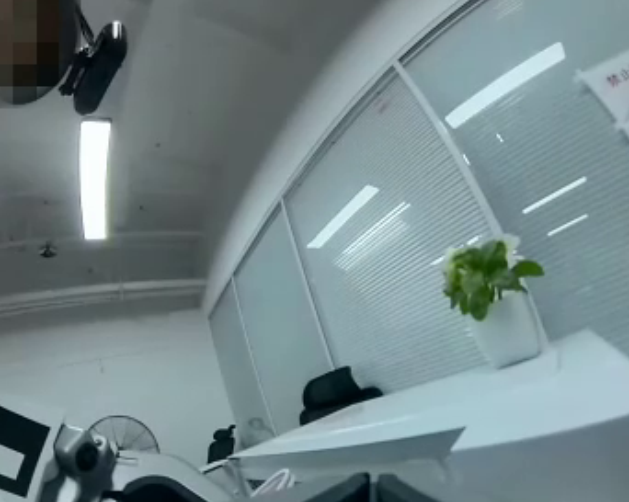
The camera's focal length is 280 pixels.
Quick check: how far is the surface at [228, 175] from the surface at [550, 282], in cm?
281.7cm or so.

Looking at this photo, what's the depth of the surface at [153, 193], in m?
The surface at [153, 193] sits about 3.196m away.

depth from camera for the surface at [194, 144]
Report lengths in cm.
The depth is 288.8cm.

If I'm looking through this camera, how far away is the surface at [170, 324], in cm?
Close to 330.1cm.

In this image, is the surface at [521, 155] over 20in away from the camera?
Yep.

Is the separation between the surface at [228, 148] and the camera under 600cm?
Yep.

